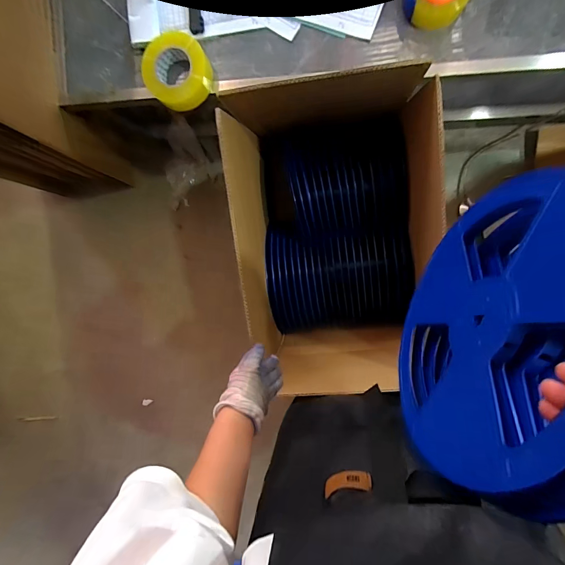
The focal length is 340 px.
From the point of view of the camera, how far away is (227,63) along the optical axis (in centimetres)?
74.6

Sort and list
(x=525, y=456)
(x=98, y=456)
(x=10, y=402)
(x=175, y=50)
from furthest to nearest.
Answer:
(x=10, y=402), (x=98, y=456), (x=175, y=50), (x=525, y=456)

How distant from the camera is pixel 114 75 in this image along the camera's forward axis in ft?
2.54

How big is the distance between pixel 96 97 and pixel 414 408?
911 millimetres

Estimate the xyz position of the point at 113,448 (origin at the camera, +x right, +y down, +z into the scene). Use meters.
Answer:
(-0.651, 0.637, 1.308)

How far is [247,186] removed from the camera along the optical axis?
711 mm

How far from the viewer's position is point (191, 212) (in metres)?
1.26

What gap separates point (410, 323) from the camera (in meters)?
0.51

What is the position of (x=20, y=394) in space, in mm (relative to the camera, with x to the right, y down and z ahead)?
(-1150, 492, 1490)

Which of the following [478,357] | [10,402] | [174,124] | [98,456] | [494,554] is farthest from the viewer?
[10,402]

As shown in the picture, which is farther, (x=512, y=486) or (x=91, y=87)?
(x=91, y=87)

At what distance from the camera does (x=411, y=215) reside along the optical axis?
0.77 m

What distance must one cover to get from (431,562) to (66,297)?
1.47 m

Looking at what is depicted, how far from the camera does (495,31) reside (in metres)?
0.66

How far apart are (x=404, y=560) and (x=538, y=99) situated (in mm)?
1405

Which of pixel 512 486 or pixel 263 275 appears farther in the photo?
pixel 263 275

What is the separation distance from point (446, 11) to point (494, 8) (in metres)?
0.09

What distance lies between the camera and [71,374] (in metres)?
1.35

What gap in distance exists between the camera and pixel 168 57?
2.413 ft

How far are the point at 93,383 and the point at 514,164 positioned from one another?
1679 mm

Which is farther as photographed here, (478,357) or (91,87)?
(91,87)

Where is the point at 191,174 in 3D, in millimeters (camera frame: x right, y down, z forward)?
(-321, -381, 1205)

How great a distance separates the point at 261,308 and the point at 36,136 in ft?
2.00
